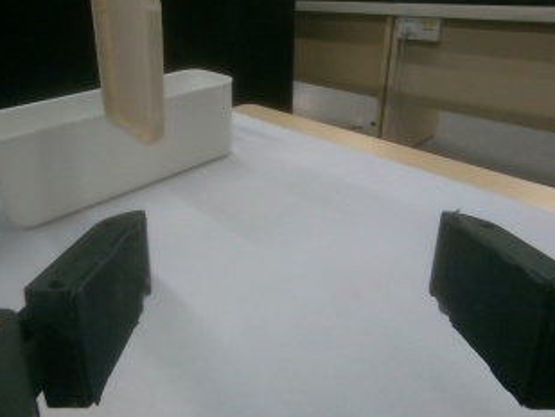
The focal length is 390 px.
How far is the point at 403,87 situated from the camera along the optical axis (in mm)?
1749

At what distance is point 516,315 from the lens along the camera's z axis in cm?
7.6

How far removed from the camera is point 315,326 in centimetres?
26.3

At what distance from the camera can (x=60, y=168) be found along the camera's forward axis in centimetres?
35.5

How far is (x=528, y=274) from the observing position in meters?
0.073

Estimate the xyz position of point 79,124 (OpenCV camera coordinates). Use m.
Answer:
(-0.184, -0.078, 0.352)

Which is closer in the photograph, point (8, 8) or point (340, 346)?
point (340, 346)

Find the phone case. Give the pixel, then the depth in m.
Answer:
(128, 58), 0.265 m

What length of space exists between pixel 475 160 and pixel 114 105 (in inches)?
81.25

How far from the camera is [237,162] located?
48.4cm

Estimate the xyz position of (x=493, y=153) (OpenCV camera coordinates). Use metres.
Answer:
(1.129, -0.288, 2.105)

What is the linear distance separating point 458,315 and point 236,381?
16.8cm

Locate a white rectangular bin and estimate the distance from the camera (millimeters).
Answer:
[92,148], 369 millimeters

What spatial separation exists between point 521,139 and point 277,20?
164.6 cm

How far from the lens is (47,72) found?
0.835 m

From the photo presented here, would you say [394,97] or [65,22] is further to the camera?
[394,97]

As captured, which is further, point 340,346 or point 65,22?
point 65,22

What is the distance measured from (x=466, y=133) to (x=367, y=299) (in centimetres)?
234.3

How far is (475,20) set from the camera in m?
1.453
